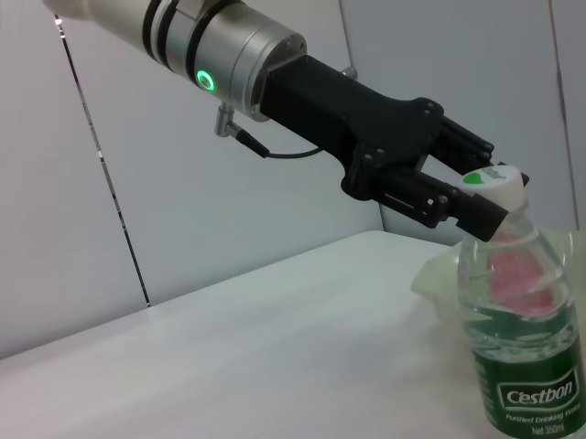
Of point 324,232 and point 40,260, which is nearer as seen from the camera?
point 40,260

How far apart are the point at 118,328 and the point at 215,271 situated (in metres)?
0.171

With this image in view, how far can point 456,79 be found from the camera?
0.688 metres

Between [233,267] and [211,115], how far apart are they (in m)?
0.235

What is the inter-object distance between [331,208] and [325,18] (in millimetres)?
302

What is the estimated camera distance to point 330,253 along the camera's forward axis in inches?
34.07

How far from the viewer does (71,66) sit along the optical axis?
2.403ft

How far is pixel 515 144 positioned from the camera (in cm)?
63.3

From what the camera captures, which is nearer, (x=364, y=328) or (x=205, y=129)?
(x=364, y=328)

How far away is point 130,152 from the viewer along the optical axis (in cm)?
77.9

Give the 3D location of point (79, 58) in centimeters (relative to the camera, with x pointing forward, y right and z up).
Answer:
(73.5, -28.9, 21.4)

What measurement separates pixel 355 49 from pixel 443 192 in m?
0.634

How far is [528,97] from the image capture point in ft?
1.945

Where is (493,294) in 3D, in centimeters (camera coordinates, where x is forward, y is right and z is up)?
(31.0, 10.8, -4.1)

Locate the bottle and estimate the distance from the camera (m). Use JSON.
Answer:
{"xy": [522, 324], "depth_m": 0.303}

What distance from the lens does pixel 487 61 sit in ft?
2.071

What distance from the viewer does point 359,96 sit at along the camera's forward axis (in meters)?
0.321

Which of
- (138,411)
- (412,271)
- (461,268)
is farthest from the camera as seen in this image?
(412,271)
